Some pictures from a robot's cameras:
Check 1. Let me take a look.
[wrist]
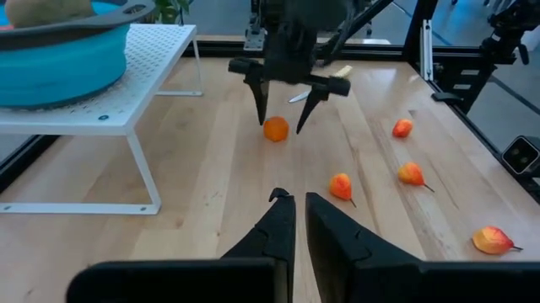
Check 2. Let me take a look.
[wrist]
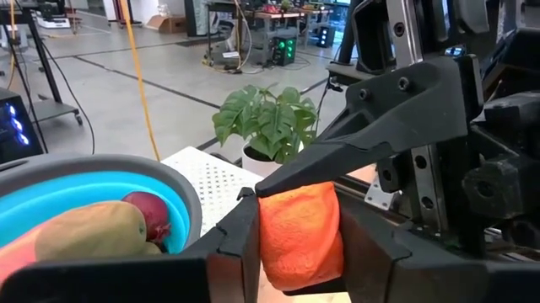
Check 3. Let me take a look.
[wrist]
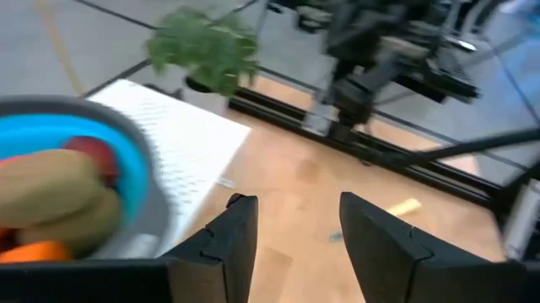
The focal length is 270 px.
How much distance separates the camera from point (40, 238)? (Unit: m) 0.191 m
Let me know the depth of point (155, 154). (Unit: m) 0.229 m
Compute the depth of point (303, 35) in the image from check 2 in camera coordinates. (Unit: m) 5.519 m
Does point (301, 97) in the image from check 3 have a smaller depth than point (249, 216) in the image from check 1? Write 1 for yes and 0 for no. 0
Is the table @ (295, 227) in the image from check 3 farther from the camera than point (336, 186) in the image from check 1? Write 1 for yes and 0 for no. 1
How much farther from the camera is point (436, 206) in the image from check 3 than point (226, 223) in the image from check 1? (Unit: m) 0.223 m
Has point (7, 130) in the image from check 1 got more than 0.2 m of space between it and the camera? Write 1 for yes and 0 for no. 1
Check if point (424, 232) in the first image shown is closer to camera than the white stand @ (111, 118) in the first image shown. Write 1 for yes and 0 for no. 0
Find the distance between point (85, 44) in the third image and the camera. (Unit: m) 2.244 m
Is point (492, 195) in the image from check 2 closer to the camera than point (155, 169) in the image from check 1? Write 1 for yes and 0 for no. 1
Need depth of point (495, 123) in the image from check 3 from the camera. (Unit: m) 2.657 m
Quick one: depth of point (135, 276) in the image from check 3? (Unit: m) 0.035 m
